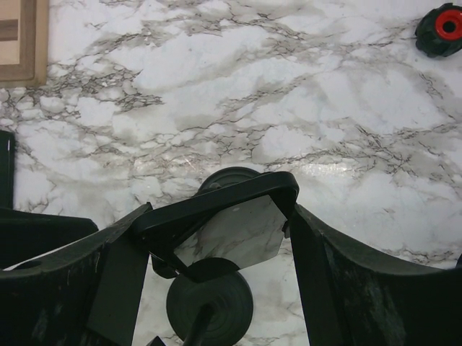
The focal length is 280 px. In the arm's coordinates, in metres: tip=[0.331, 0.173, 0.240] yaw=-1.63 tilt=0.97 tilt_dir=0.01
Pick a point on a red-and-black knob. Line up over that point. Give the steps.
Red-and-black knob: pixel (438, 32)
Where the gripper would land: (221, 211)
Error right in the image: about 0.230 m
Error up in the image: about 0.200 m
Image right, in the arm's axes = (cos(yaw), sin(yaw)) = (cos(-1.63), sin(-1.63)) = (-0.059, -0.998)
Image up, in the arm's axes = (-sin(yaw), cos(yaw)) = (0.998, -0.059)
Move = error right * image right + error up * image up = 0.230 * (-0.059, -0.998) + 0.200 * (0.998, -0.059) = (0.186, -0.241) m
Goal = tip + move = (0.331, 0.173) + (0.186, -0.241) = (0.517, -0.068) m
Distance to move = sqrt(0.186^2 + (-0.241)^2) = 0.304 m
Lined up to begin with (within 0.02 m)? 0.304 >= 0.02, so no
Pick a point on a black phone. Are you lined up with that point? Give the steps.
Black phone: pixel (7, 137)
Where the gripper would land: (221, 211)
Error right in the image: about -0.339 m
Error up in the image: about 0.098 m
Image right, in the arm's axes = (cos(yaw), sin(yaw)) = (cos(-1.63), sin(-1.63)) = (-0.059, -0.998)
Image up, in the arm's axes = (-sin(yaw), cos(yaw)) = (0.998, -0.059)
Move = error right * image right + error up * image up = -0.339 * (-0.059, -0.998) + 0.098 * (0.998, -0.059) = (0.118, 0.333) m
Goal = tip + move = (0.331, 0.173) + (0.118, 0.333) = (0.449, 0.506) m
Distance to move = sqrt(0.118^2 + 0.333^2) = 0.353 m
Lined up (within 0.02 m)? 0.353 >= 0.02, so no
